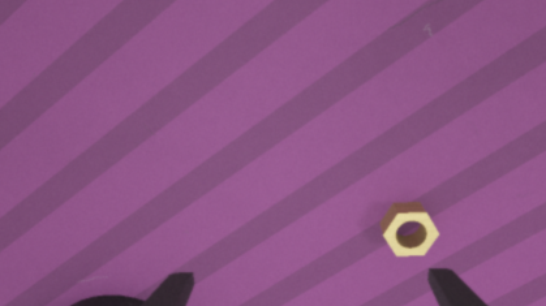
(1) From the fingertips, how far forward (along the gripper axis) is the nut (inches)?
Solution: 4
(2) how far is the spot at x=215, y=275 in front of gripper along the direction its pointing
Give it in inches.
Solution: 4
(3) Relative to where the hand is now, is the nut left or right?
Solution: right
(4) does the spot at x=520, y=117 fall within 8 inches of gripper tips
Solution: Yes.
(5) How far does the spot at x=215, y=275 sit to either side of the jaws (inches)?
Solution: left: 2
